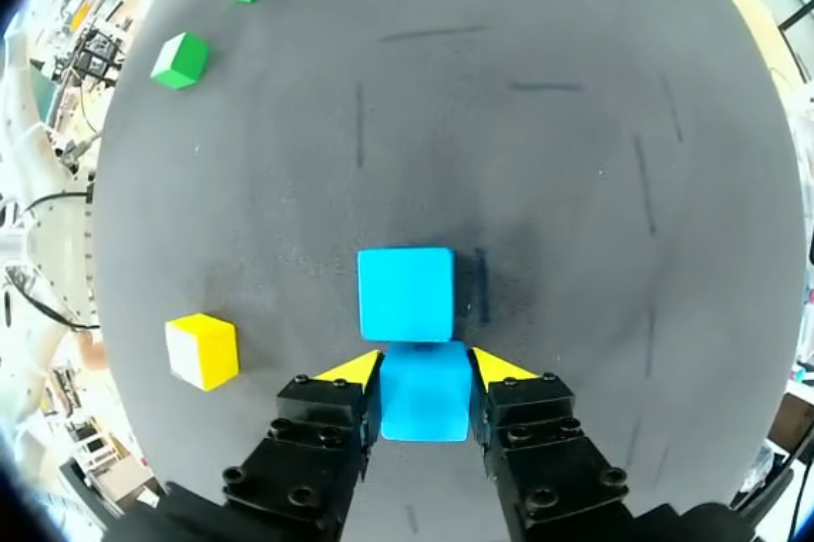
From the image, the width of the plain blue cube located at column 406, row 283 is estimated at 3.0 cm.
